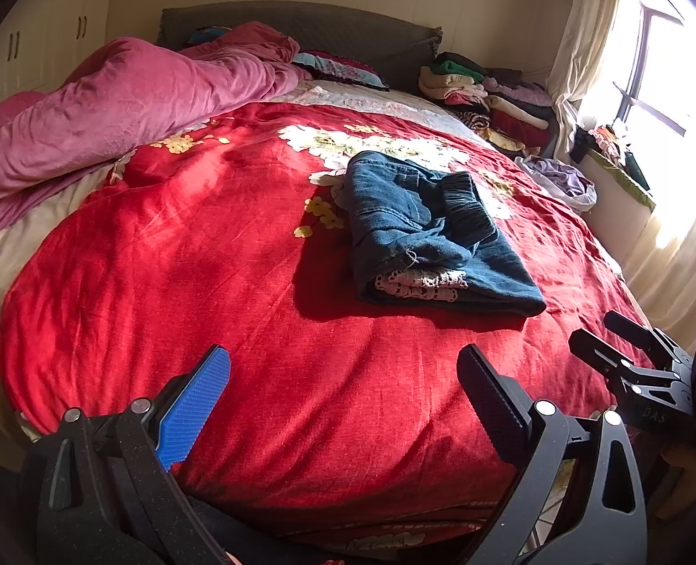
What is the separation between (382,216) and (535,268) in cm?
21.1

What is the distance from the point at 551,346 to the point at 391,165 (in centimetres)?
24.7

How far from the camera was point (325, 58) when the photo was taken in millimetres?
1288

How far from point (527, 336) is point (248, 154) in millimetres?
373

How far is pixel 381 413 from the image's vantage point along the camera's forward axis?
0.157m

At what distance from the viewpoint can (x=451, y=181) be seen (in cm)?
26.4

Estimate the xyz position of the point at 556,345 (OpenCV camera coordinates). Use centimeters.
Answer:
(20.0, 6.2, 21.1)

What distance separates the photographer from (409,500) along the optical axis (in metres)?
0.130

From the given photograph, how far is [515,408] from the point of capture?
6.8 cm

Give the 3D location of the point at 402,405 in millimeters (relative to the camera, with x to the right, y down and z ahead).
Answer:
(35, 78, 163)

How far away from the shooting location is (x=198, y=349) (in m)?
0.156

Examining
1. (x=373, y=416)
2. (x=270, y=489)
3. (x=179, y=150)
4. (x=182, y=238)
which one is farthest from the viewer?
(x=179, y=150)

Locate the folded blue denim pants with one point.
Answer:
(415, 228)

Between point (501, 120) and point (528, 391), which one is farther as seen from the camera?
point (501, 120)

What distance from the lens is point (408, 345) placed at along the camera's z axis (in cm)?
19.0

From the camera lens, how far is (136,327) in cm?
15.0

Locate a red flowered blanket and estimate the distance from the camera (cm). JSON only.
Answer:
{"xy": [215, 273], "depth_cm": 19.2}

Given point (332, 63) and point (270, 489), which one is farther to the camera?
point (332, 63)

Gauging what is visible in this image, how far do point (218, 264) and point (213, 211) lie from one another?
0.241 ft
